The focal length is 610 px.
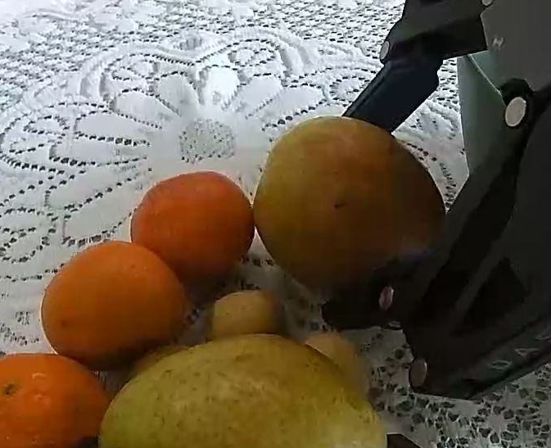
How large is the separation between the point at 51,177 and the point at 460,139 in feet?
0.649

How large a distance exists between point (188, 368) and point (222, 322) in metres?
0.063

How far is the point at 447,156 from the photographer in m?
0.283

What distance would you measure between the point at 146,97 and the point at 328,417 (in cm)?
24.1

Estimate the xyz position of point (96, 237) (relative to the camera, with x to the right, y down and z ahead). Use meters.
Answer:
(-0.074, 0.005, 0.245)

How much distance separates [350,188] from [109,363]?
9.0cm

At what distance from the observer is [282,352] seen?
0.128 m

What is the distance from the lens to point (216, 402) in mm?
115

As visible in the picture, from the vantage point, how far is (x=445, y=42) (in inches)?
7.04

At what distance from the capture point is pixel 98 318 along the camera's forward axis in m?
0.172

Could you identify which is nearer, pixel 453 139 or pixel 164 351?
pixel 164 351

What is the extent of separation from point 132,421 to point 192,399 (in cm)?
1.4

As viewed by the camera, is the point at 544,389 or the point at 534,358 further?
the point at 544,389

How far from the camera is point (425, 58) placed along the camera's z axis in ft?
0.628

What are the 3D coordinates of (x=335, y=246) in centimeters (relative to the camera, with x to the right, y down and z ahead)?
(1.8, 0.7, 18.6)

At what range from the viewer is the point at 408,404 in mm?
188

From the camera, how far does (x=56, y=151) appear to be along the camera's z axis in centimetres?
28.6

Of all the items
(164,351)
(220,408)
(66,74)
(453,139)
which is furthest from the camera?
(66,74)

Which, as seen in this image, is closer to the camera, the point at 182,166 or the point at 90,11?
the point at 182,166

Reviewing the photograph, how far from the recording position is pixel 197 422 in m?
0.113

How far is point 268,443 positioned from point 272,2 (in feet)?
1.177

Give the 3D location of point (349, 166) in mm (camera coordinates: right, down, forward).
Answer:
(23, -18, 187)

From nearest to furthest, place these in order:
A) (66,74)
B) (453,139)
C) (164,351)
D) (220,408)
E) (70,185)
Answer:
(220,408), (164,351), (70,185), (453,139), (66,74)
